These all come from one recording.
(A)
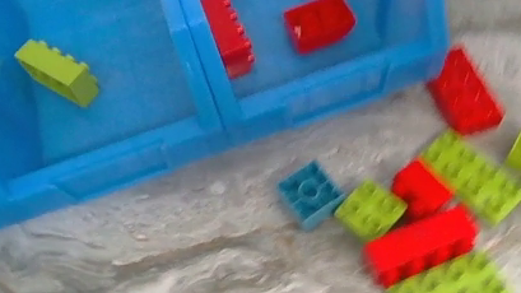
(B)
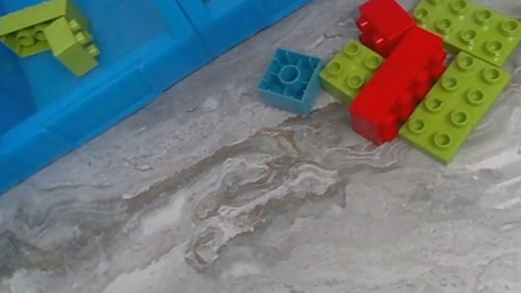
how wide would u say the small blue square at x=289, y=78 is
around 1.4 in
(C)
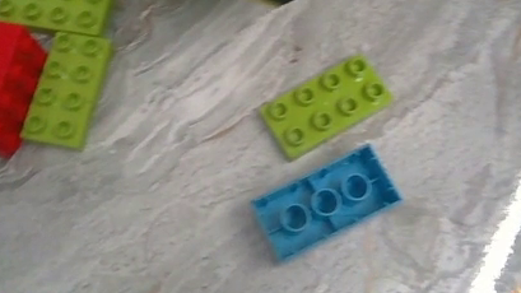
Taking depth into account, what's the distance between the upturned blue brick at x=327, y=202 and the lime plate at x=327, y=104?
around 2.1 in
